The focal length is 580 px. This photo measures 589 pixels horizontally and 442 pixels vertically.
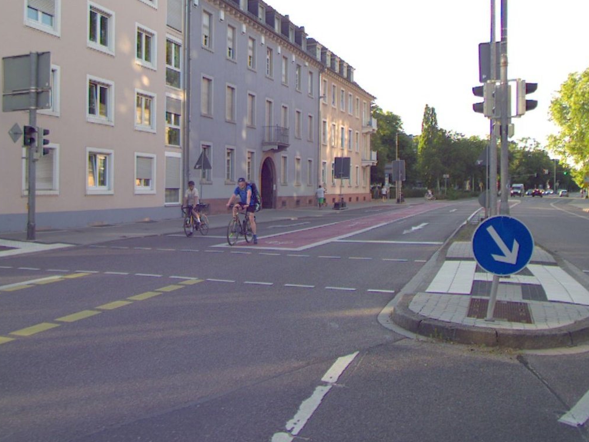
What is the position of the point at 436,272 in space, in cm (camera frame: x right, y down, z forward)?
(230, 79, 994)

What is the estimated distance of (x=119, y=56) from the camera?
2259cm

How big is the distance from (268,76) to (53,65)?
67.6 ft

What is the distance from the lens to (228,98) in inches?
1299

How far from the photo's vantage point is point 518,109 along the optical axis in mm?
9805

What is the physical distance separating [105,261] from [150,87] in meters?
15.7

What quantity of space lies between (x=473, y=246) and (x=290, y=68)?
37.6 metres

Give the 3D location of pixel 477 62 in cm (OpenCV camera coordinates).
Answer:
(423, -358, 1387)

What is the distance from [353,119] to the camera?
59.9 m

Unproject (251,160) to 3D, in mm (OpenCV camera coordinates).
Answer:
(-2751, -3602, 36027)

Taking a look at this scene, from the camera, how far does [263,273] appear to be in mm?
9409

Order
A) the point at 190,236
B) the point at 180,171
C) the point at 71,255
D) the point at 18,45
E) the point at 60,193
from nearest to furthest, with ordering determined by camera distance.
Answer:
1. the point at 71,255
2. the point at 190,236
3. the point at 18,45
4. the point at 60,193
5. the point at 180,171

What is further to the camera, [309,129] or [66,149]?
[309,129]

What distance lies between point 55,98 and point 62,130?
3.56ft

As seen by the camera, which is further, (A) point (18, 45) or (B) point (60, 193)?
(B) point (60, 193)

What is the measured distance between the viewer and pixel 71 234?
15859 mm

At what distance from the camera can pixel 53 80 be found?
19.0 meters

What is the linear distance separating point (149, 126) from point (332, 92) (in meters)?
30.5

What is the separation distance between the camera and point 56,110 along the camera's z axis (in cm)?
1913

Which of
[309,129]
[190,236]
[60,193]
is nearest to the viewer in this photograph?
[190,236]

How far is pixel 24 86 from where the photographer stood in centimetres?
1563

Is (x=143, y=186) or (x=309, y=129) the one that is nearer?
(x=143, y=186)

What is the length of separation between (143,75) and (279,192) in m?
17.5
